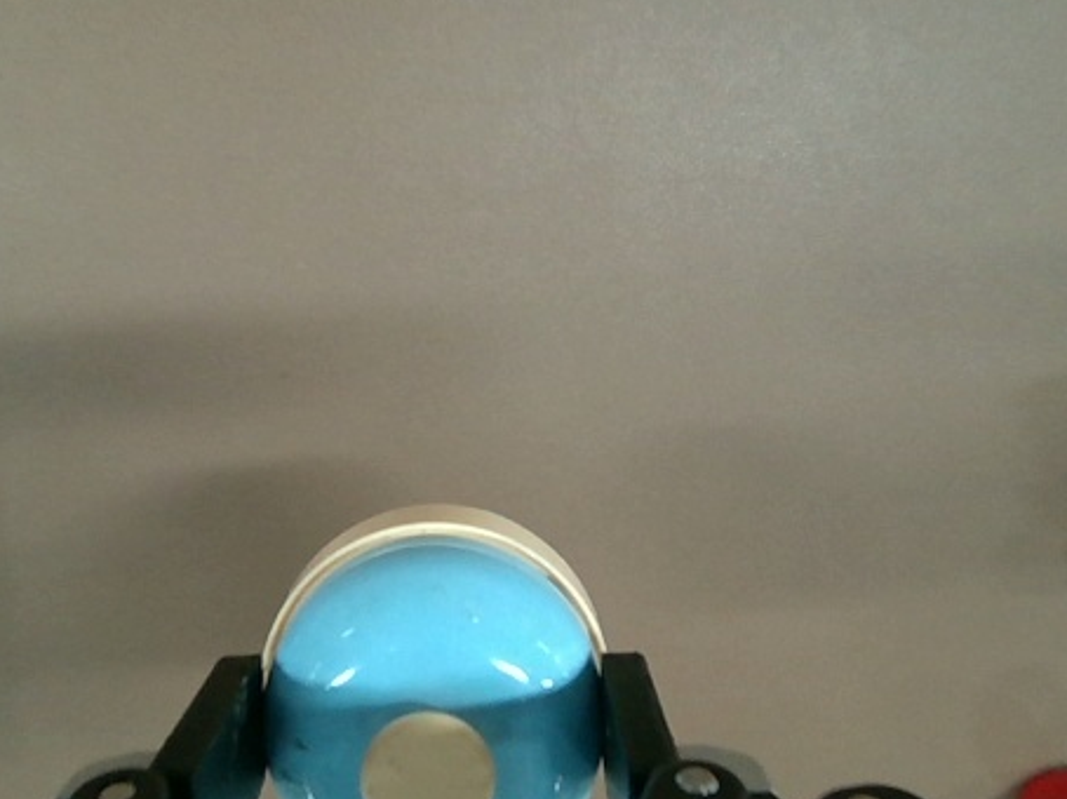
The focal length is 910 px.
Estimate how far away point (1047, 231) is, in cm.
30.2
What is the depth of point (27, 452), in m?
0.291
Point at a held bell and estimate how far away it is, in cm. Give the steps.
Location: (433, 720)
Endpoints: (266, 701), (598, 701)
Size in the image = 598 - 266 = 332 px
Real size ~ 5.3 cm
Depth = focal length * real size / size in the image = 910 * 5.3 / 332 = 14.5 cm
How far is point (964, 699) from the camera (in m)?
0.325
